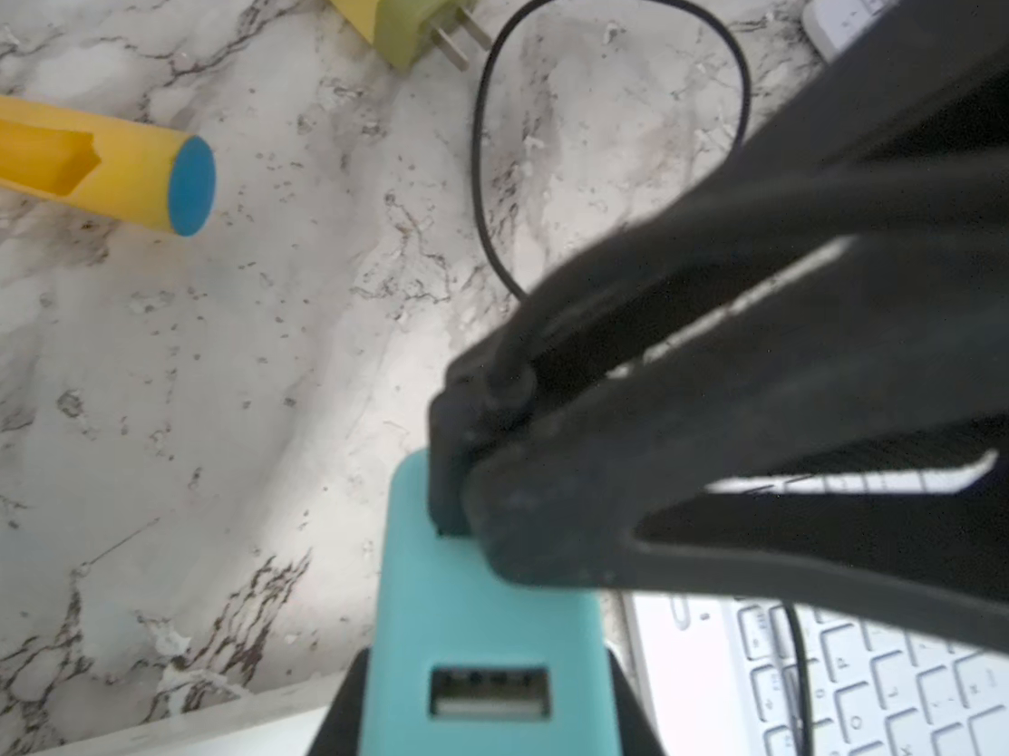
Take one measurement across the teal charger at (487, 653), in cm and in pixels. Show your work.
Actual span ≈ 2.6 cm
Edges: (371, 654), (607, 652)
Apparent span = sqrt((607 - 371)^2 + (654 - 652)^2) = 236 px
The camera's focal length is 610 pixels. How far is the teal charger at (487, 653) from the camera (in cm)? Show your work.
Distance = focal length * actual span / apparent span = 610 * 2.6 / 236 = 6.7 cm
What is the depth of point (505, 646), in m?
0.066
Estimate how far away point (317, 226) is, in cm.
19.8
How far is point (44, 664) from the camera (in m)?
0.154
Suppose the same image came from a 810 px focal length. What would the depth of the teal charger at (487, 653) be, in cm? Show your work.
Distance = focal length * actual span / apparent span = 810 * 2.6 / 236 = 8.9 cm
